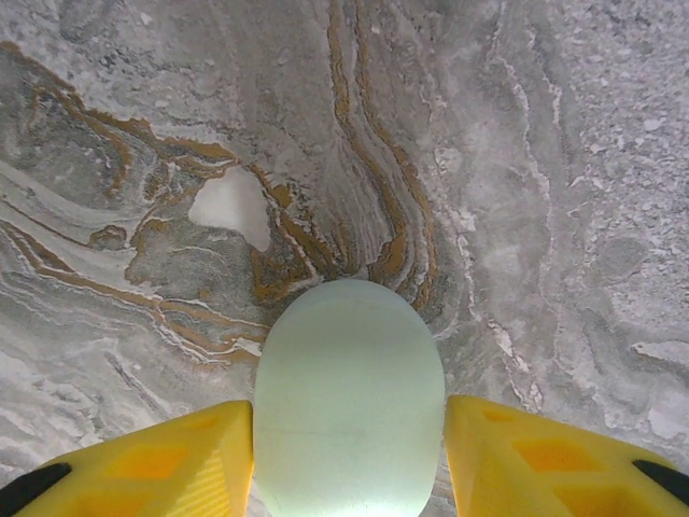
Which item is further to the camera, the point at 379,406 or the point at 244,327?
the point at 244,327

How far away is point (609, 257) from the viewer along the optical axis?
0.344 ft

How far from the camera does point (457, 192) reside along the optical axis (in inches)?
4.05

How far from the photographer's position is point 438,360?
0.09 metres

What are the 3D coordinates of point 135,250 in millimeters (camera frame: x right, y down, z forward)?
(-54, -2, 107)

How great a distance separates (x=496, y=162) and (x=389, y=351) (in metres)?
0.05

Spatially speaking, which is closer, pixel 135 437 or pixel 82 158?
pixel 135 437

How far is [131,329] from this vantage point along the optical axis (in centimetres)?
11.1

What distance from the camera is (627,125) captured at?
99mm

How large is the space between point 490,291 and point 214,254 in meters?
0.07

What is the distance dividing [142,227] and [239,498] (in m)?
0.07

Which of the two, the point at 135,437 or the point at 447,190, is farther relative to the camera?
the point at 447,190

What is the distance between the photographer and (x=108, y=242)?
10.7 cm

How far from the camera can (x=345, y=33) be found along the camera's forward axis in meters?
0.10

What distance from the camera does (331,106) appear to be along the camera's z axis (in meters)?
0.10

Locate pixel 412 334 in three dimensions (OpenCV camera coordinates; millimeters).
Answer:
(14, 16, 90)

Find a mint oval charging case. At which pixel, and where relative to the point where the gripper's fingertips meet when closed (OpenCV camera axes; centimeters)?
[350,393], offset (0.0, -0.8, -0.7)

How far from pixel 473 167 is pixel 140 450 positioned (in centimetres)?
9.1
